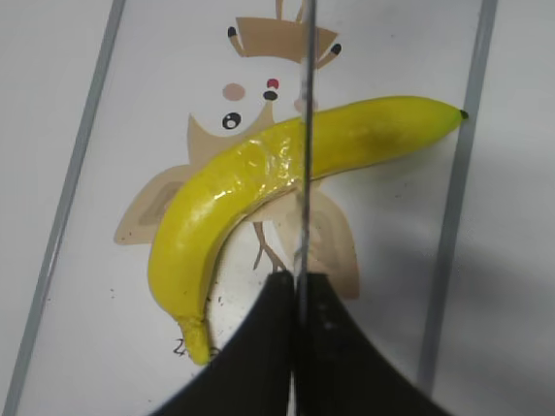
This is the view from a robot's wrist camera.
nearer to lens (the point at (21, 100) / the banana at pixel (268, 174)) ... The banana at pixel (268, 174).
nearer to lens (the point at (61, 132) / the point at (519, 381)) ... The point at (519, 381).
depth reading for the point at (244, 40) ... 10.5 inches.
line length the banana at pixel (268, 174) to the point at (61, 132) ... 5.4 inches.
